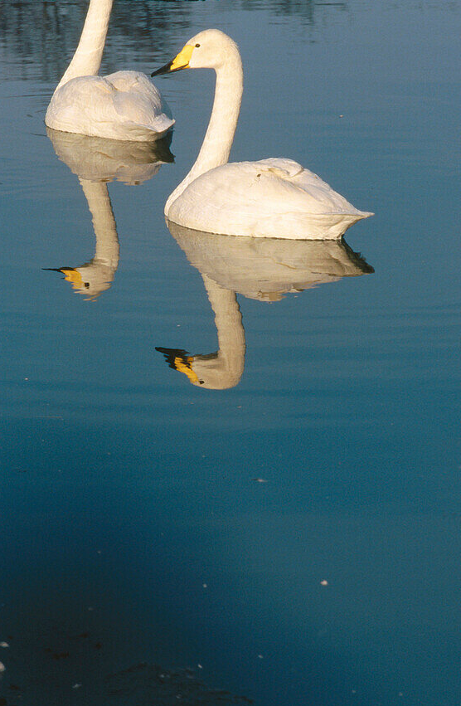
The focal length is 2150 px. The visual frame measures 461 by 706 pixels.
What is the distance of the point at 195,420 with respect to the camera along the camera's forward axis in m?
10.4

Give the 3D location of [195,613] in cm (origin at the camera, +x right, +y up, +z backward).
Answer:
(-13, -95, -785)

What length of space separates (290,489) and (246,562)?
0.98 m

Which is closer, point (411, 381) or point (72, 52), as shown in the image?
point (411, 381)

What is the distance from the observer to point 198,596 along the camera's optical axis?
8.01m

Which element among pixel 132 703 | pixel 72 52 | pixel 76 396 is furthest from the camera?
pixel 72 52

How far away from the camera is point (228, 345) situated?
11985 millimetres

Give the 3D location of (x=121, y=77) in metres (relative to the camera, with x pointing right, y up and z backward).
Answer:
(-1.07, 2.70, -21.09)

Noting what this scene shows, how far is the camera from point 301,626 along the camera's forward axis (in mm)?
7669

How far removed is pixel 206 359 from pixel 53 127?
10304 mm

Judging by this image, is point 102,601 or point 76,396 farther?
point 76,396

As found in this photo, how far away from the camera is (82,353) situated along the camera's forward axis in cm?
1181

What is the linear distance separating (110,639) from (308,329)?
503 centimetres

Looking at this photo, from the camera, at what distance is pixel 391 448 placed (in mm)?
9886

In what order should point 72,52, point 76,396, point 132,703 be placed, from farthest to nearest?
point 72,52 → point 76,396 → point 132,703

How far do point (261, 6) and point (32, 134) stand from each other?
10.9 meters

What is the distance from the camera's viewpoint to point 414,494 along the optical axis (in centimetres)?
919

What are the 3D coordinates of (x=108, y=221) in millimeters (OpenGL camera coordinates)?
(-933, 1005, -16406)

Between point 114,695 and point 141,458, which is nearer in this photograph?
point 114,695

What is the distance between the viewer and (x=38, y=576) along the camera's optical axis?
8215mm

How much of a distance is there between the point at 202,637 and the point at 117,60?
19.5m

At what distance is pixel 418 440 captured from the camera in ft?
32.9

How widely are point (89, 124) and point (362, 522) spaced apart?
12.7 meters
